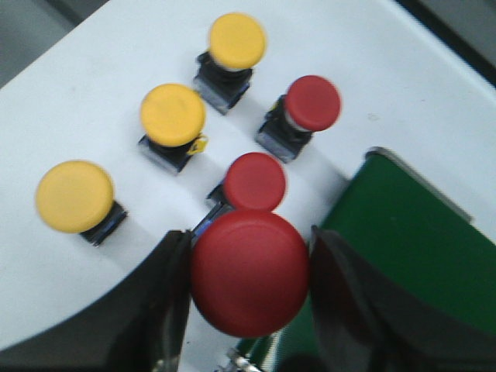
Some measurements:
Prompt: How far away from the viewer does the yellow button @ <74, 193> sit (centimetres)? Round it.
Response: 20

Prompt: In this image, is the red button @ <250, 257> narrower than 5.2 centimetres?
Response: Yes

